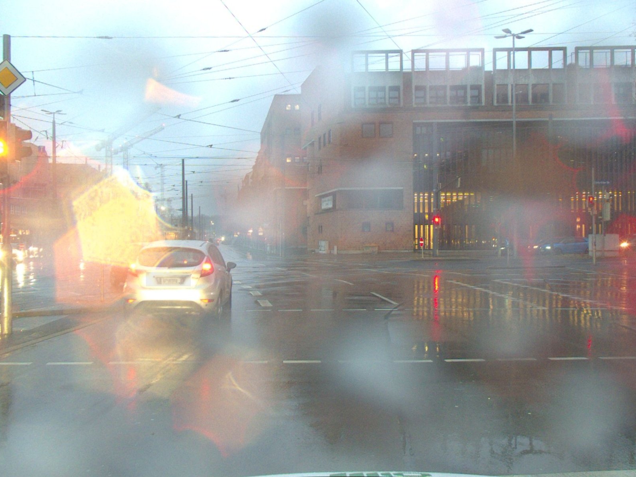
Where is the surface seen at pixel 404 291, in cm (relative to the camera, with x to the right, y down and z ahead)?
(890, 529, 6609)

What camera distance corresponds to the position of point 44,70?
10618 millimetres

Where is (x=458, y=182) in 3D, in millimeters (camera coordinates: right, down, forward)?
(11501, -4359, 51878)

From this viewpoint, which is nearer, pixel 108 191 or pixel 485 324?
pixel 108 191

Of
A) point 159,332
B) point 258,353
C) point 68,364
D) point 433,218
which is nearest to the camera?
point 68,364

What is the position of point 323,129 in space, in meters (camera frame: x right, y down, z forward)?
(0.62, -12.00, 73.98)

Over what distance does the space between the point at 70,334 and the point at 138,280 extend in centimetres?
130

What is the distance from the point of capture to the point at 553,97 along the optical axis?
69476mm

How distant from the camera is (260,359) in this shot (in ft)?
26.6

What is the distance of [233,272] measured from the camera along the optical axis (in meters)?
11.0

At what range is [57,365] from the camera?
25.2 feet

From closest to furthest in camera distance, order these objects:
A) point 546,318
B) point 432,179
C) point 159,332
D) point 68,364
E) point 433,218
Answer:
point 68,364
point 159,332
point 546,318
point 433,218
point 432,179

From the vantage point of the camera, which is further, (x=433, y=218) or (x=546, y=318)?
(x=433, y=218)

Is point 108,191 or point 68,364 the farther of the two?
point 108,191

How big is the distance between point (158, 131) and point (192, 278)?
2.54 m

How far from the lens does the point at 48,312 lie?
44.6 ft

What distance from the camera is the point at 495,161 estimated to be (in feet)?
137

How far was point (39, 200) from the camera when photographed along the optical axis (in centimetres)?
1081

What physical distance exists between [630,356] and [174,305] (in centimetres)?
696

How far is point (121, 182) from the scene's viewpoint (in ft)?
36.5

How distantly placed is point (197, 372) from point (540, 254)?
126 ft

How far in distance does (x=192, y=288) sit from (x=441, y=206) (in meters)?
48.9

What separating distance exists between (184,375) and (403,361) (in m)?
4.29
